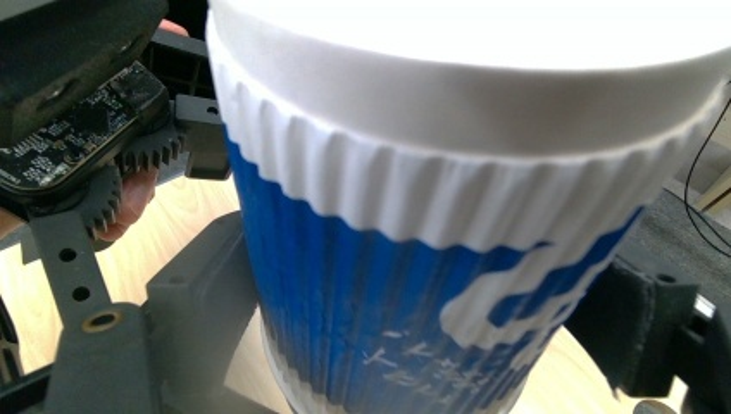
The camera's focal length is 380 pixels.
distance camera point (566,368)
[A] 198 mm
[B] 377 mm
[C] 719 mm
[D] 1372 mm
Answer:
[B]
Depth estimate for point (211,185), please.
[A] 1044 mm
[B] 504 mm
Answer:
[B]
For point (702,164) and point (197,85), how much farther from the camera is the first?
[A] 5277 mm
[B] 2549 mm
[C] 1231 mm
Answer:
[C]
please estimate depth for point (242,287)
[A] 37 mm
[B] 76 mm
Answer:
[B]
Say which is more distant from the camera: point (138,135) or point (726,187).
[A] point (726,187)
[B] point (138,135)
Answer:
[A]
